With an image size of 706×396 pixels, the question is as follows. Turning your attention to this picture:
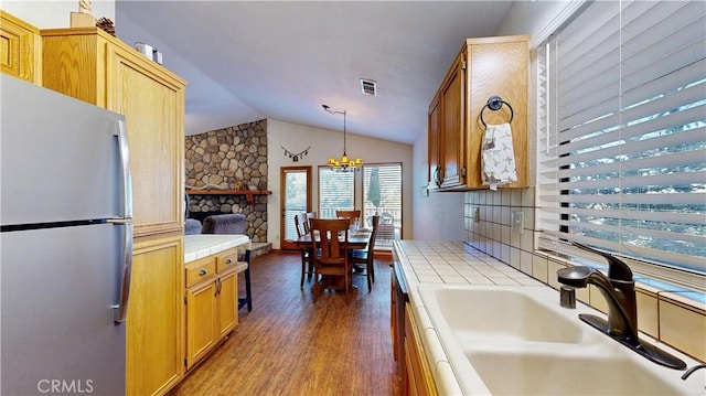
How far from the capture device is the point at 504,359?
76cm

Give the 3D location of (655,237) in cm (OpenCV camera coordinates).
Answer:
(83, 11, 78)

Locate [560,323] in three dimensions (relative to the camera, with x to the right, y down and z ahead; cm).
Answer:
(67, 41, 92)

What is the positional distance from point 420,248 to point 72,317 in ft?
5.78

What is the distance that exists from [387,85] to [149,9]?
2279mm

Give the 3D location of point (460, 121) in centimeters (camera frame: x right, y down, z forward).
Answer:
(54, -38, 142)

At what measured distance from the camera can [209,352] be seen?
2057 millimetres

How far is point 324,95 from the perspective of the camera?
3961 mm

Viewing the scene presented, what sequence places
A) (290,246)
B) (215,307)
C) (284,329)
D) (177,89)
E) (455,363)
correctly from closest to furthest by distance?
(455,363), (177,89), (215,307), (284,329), (290,246)

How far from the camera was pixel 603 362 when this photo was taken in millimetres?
701

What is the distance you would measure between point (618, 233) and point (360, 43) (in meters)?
2.12

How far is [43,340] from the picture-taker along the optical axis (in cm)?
91

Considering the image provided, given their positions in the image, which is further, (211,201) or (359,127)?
(211,201)

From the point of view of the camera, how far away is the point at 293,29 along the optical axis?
91.8 inches

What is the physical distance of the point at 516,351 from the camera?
75 centimetres

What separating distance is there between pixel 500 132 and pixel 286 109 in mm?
4766

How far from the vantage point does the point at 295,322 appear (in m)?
2.79

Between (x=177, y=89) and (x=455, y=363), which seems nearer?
(x=455, y=363)

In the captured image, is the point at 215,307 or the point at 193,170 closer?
the point at 215,307

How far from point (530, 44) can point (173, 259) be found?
2206 mm

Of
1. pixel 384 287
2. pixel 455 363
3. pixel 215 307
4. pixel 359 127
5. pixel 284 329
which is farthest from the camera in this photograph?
pixel 359 127

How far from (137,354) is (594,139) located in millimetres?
2211

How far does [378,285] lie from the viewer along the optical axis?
395 centimetres
